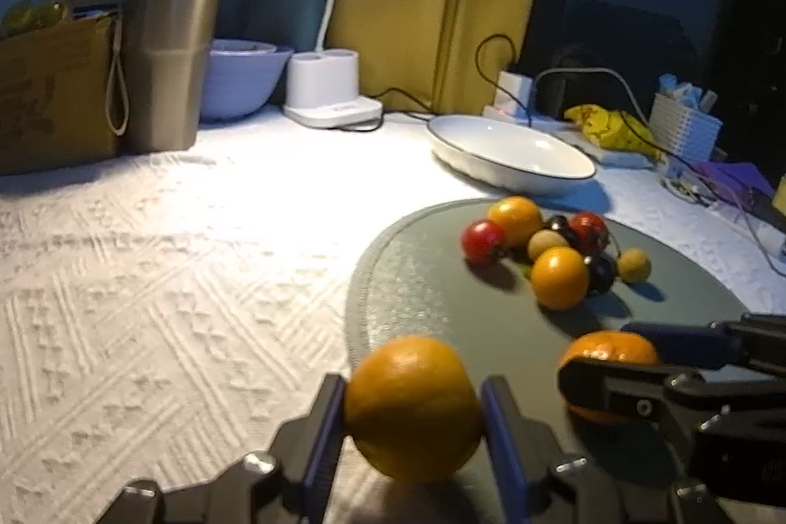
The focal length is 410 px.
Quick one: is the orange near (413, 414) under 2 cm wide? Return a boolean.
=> false
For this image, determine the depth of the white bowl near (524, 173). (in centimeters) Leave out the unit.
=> 31.7
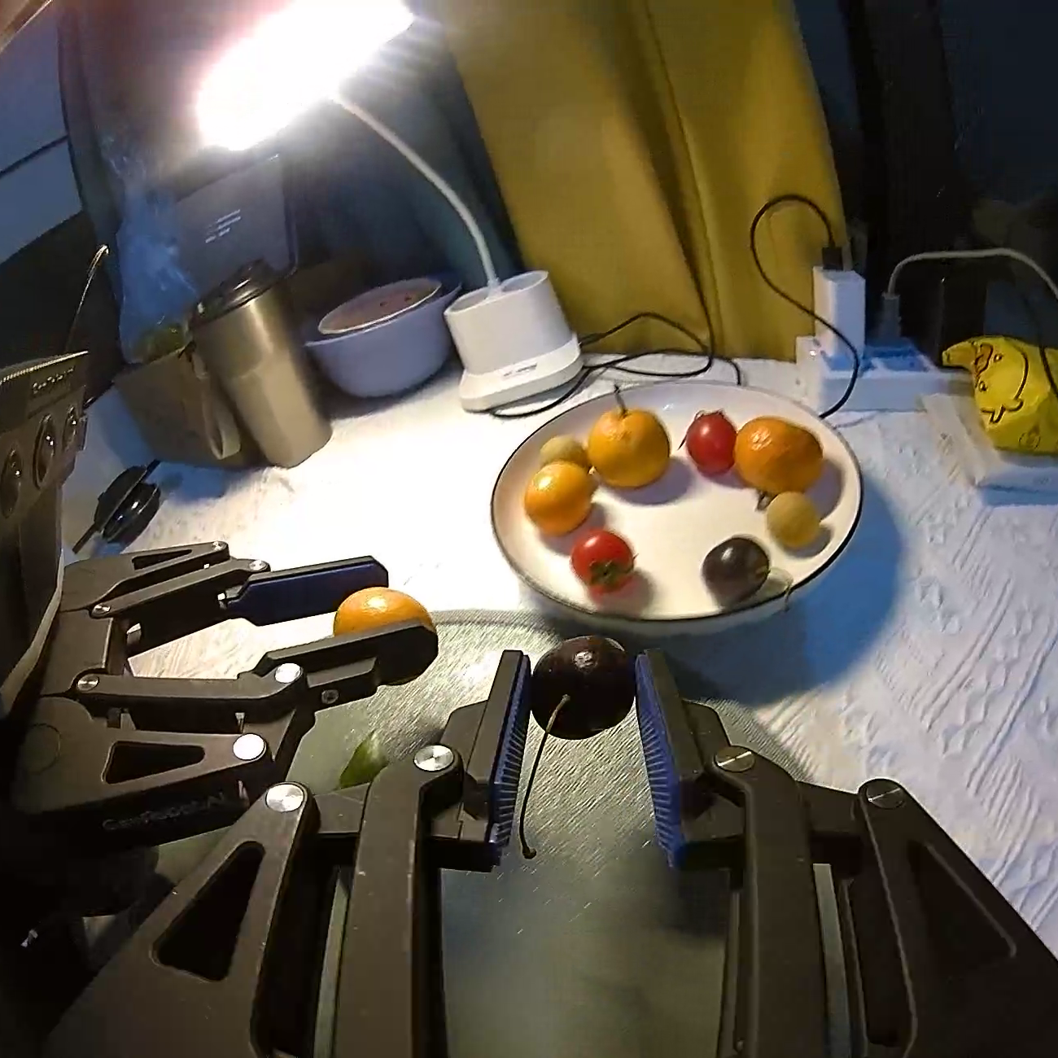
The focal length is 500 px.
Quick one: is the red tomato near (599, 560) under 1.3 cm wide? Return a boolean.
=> false
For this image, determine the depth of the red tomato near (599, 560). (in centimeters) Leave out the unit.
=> 19.8
